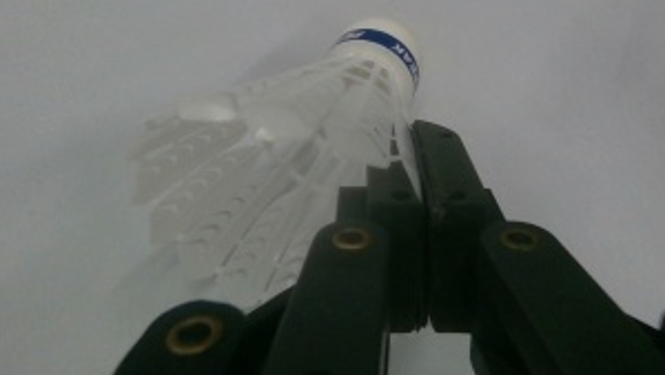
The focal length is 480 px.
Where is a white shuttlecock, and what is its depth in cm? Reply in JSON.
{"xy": [249, 160], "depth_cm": 10.5}
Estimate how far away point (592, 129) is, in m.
0.188
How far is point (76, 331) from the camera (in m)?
0.103
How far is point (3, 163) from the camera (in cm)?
11.4
